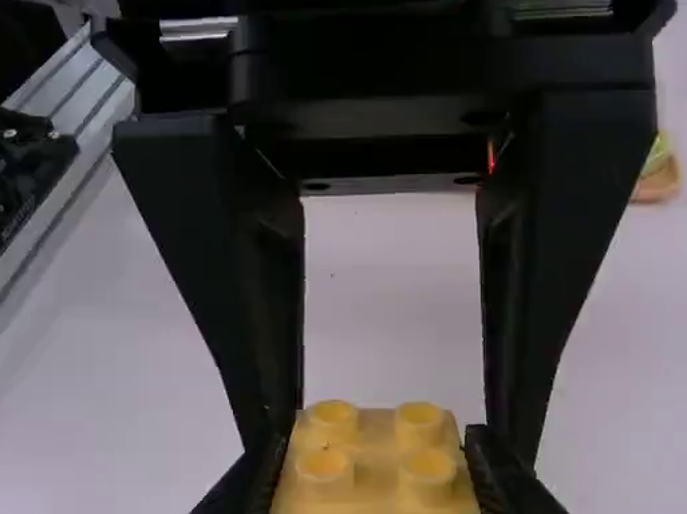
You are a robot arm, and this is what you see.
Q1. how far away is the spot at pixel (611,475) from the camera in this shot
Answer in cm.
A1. It's about 28.3 cm away.

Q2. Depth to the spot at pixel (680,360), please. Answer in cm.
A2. Approximately 32.5 cm.

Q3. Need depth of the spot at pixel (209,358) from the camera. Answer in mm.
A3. About 360 mm.

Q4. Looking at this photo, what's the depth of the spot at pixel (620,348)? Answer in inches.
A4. I'd say 13.2 in.

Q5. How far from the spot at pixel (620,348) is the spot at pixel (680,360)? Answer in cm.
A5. approx 3.8 cm

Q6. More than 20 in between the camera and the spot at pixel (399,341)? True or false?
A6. False.

